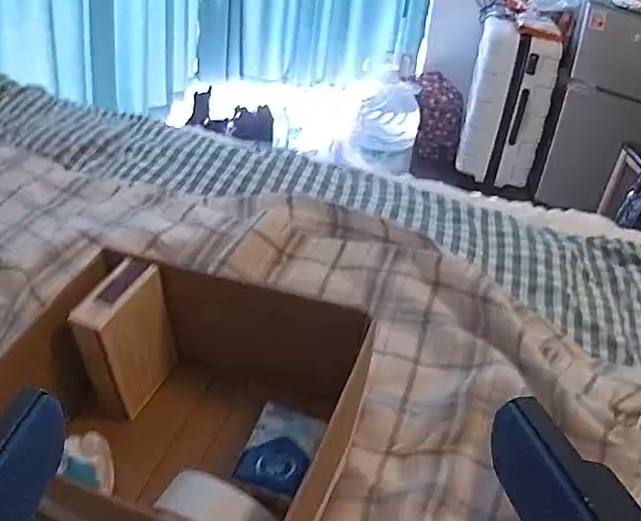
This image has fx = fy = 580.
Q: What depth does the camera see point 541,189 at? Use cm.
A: 205 cm.
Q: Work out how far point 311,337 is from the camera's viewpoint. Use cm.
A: 42 cm.
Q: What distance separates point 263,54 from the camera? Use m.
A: 2.48 m.
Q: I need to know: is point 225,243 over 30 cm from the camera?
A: Yes.
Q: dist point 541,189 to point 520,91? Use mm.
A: 393 mm.
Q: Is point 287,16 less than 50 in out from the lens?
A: No.
